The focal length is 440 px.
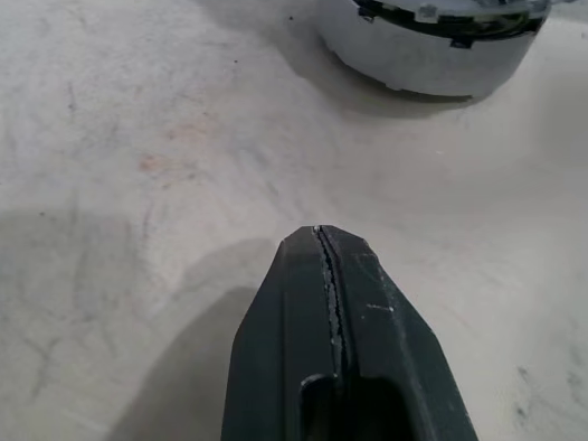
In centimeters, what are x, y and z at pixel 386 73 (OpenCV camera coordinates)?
(2.9, -4.7, 14.0)

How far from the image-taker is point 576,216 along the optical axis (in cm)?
12.5

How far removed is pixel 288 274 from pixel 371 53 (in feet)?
0.296

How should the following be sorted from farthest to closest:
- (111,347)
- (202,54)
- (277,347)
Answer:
(202,54) → (111,347) → (277,347)

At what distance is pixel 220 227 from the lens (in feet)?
0.362

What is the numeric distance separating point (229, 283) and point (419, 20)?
0.092 m

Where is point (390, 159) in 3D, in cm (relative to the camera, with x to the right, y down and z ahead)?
(2.9, -1.8, 13.3)

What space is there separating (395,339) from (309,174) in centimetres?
7.1

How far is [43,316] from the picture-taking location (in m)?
0.091

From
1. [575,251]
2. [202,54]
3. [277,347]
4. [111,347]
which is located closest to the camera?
[277,347]

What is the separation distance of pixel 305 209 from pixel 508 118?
3.21 inches

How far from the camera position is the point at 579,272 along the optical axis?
11.3 centimetres

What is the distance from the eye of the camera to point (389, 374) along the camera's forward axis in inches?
2.29

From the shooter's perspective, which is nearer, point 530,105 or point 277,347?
point 277,347

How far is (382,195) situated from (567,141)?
0.229 ft

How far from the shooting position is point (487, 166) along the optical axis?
0.442 feet

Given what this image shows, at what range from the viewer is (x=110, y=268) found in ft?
0.326

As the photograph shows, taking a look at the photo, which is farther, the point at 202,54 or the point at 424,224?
the point at 202,54

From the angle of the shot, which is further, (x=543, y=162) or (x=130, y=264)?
(x=543, y=162)

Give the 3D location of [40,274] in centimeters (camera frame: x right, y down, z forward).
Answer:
(-5.7, 1.2, 9.7)

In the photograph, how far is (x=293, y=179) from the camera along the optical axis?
12.4 centimetres

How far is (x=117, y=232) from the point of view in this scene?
106 mm

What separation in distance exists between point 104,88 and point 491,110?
0.128 meters
